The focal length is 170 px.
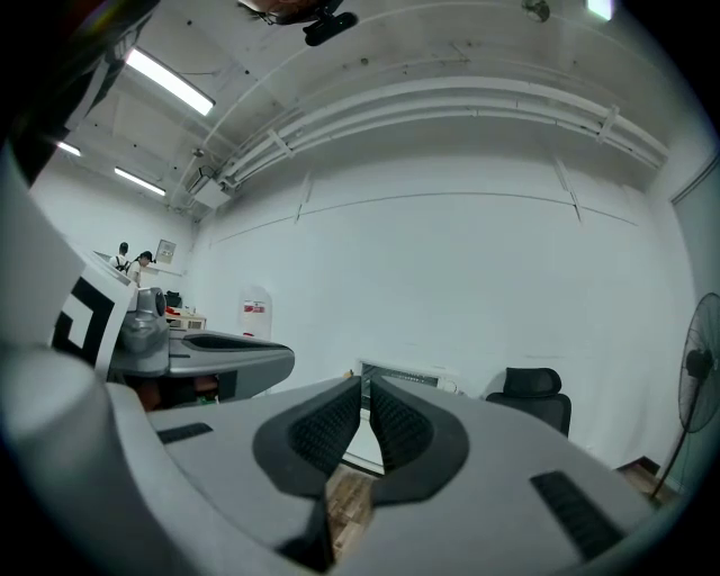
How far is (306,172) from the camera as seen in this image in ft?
5.789

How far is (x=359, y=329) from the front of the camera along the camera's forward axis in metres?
1.149

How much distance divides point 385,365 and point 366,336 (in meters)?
0.480

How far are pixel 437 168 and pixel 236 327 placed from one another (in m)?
2.216

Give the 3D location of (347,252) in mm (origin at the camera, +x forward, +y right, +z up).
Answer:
(1303, -129, 315)

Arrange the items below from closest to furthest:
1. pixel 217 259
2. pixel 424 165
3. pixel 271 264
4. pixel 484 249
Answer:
pixel 484 249
pixel 424 165
pixel 271 264
pixel 217 259

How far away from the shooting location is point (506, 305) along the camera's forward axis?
824mm

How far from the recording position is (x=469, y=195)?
1.017 meters

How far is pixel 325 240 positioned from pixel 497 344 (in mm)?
1467

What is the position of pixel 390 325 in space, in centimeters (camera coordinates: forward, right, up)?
(107.3, 17.7, -21.3)

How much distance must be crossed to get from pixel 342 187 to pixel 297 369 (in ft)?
5.590

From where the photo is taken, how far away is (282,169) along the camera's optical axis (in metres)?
2.025

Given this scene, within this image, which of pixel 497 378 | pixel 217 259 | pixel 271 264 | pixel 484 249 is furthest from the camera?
pixel 217 259

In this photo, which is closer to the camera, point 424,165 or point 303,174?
point 424,165

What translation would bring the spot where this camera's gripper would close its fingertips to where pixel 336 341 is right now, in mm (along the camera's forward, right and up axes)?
(1090, -186, -301)

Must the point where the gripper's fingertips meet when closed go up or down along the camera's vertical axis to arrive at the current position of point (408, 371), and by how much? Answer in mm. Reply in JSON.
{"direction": "down", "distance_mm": 253}

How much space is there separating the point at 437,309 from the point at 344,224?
991 mm

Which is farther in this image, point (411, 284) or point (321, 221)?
point (321, 221)

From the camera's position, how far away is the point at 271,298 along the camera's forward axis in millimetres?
1541

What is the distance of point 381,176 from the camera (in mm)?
1334

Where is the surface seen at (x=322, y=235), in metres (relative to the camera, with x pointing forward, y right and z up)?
(1.436, -0.365, 0.506)

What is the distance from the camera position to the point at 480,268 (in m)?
0.920

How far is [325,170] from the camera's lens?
5.366ft

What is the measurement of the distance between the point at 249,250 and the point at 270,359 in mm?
2314

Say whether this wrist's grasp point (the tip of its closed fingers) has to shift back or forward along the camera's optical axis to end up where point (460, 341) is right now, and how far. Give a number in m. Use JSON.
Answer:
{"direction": "forward", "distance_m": 0.789}

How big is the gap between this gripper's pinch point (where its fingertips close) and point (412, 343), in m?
0.982

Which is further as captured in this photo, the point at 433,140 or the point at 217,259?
the point at 217,259
